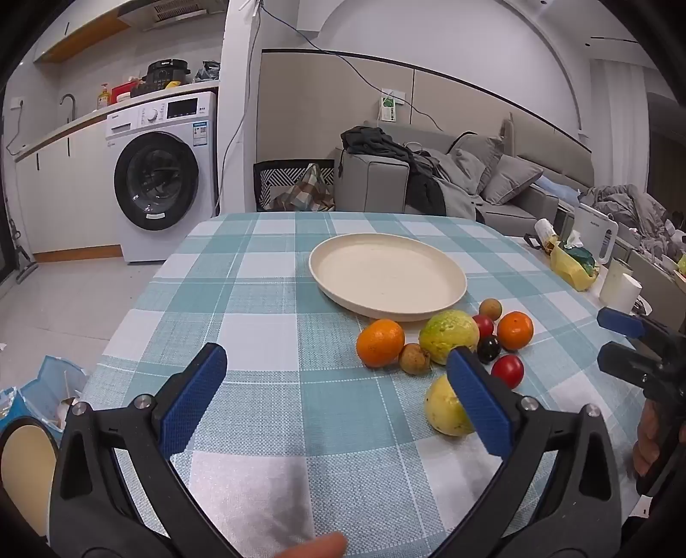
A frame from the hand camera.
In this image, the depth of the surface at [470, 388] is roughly 0.085 metres.
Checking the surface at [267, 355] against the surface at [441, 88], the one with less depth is the surface at [267, 355].
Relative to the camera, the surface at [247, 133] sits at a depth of 1.141 metres.
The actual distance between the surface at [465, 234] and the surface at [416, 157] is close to 0.831 metres.
